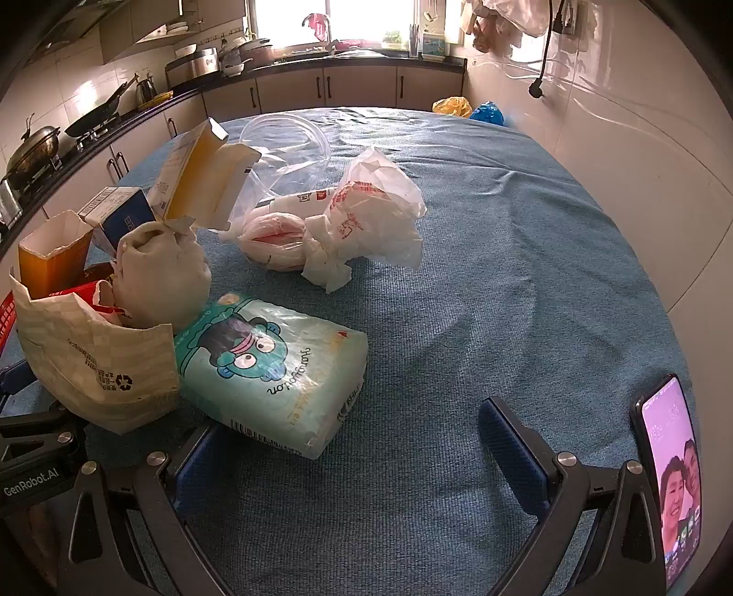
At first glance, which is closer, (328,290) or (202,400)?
(202,400)

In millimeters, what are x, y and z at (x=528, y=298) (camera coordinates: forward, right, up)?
(146, 100, 11)

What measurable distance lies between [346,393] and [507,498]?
0.080 meters

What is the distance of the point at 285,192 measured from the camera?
8.32 inches

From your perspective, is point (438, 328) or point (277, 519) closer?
point (277, 519)

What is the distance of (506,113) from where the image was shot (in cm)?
62.5

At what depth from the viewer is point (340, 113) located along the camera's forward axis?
36.4cm

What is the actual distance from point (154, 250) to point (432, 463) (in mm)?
142

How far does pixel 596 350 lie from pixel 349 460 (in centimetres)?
15.0

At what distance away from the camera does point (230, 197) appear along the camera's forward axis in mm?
114

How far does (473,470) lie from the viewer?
93 millimetres

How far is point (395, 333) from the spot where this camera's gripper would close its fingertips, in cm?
3.2

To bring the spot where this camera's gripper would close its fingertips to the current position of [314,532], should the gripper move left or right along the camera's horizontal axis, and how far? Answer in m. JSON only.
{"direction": "left", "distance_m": 0.018}

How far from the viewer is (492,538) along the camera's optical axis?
74mm

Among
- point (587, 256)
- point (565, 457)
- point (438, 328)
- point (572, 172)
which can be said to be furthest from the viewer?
point (572, 172)

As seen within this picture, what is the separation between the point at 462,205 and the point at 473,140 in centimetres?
19.7

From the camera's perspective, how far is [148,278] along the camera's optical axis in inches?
3.64

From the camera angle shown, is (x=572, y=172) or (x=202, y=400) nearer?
(x=202, y=400)

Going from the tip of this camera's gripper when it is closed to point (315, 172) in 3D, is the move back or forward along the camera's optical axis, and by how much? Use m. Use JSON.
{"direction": "forward", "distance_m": 0.104}

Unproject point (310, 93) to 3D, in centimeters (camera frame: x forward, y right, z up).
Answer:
(110.1, -26.2, 115.6)

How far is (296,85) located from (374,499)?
64.27 inches

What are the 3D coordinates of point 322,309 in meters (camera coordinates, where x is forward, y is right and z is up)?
(0.142, -0.020, 0.004)

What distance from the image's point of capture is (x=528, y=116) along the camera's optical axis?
20.04 inches

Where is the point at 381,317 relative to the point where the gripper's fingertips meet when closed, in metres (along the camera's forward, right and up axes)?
(0.010, 0.009, 0.036)

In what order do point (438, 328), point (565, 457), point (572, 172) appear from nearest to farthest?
point (565, 457) → point (438, 328) → point (572, 172)

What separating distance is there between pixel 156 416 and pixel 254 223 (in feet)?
0.341

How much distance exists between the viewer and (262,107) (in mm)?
1158
